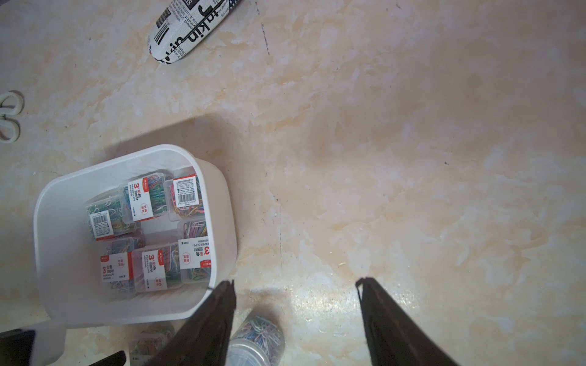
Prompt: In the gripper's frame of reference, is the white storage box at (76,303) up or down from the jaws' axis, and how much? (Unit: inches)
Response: 6.5 in down

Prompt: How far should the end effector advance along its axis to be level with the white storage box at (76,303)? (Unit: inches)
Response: 4.2 in

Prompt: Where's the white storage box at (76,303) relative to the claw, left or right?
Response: left

